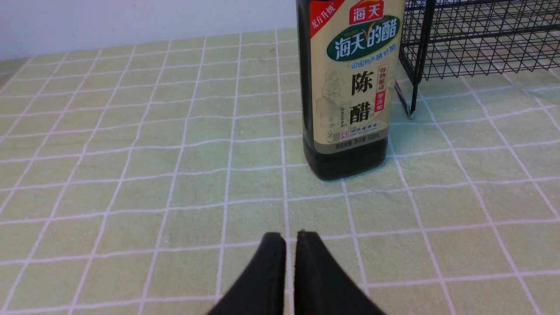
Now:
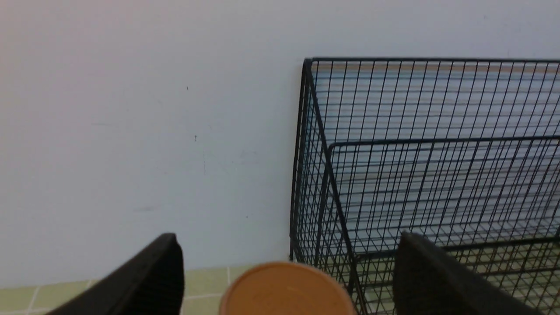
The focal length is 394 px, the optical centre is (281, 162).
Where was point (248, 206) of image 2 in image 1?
out of view
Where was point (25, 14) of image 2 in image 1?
out of view
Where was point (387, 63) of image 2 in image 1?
out of view
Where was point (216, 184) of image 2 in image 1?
out of view
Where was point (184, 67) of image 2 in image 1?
out of view
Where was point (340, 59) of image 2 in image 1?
out of view
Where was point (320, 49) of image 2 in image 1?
out of view
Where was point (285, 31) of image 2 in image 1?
out of view
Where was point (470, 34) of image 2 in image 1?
out of view
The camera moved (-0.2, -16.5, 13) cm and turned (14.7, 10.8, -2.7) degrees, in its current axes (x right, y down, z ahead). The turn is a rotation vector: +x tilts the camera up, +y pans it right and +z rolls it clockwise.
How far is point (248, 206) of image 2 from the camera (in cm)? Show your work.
In image 1: out of view, so can't triangulate
Depth by eye ≈ 41.2 cm
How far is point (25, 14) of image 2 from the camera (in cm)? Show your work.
In image 1: out of view, so can't triangulate
Depth by eye ≈ 29.3 cm
